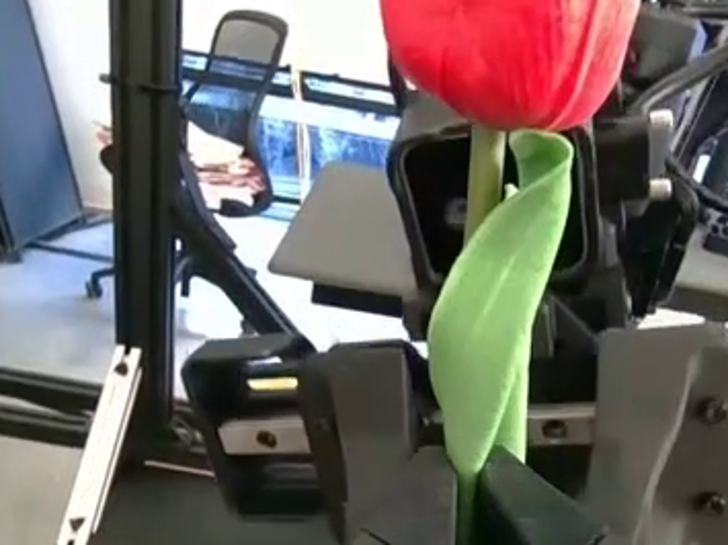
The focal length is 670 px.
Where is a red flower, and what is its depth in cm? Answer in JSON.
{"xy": [513, 54], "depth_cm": 9.3}
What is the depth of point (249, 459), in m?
0.181
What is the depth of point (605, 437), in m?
0.135
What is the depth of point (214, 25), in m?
2.550
